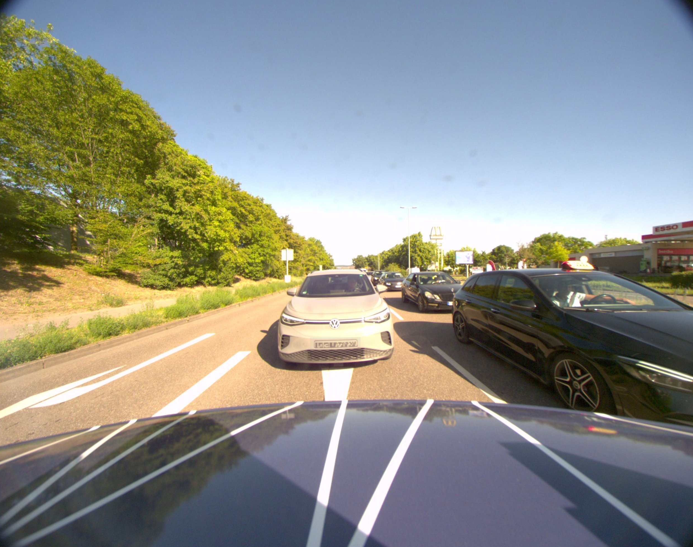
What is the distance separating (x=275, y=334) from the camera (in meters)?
3.91

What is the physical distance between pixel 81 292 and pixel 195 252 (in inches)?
245

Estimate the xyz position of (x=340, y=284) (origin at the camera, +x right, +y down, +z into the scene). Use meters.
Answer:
(-0.13, 0.23, 5.21)

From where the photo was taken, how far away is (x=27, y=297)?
29.8 ft

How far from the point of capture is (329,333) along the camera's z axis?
361 centimetres

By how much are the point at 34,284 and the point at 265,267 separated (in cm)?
2085

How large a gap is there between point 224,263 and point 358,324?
19.3 metres

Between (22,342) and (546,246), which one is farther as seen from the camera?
(546,246)

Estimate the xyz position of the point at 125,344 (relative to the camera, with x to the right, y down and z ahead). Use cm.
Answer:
(-541, 172, 615)

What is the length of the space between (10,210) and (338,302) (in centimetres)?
1393

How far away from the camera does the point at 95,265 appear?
13711mm

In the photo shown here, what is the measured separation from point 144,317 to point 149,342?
1782 millimetres

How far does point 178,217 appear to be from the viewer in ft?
45.6

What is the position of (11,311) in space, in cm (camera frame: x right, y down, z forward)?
(-1079, 123, 809)

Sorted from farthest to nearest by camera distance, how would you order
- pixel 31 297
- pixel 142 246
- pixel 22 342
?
pixel 142 246, pixel 31 297, pixel 22 342

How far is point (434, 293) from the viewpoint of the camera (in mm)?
8883

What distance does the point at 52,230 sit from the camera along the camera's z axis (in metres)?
11.9

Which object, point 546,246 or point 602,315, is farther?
point 546,246

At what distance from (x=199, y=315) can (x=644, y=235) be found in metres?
53.9

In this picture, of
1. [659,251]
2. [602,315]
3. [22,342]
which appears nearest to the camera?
[602,315]

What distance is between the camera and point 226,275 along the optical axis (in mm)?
20368

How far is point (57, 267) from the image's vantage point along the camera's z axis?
12.1 metres

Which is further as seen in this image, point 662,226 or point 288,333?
point 662,226
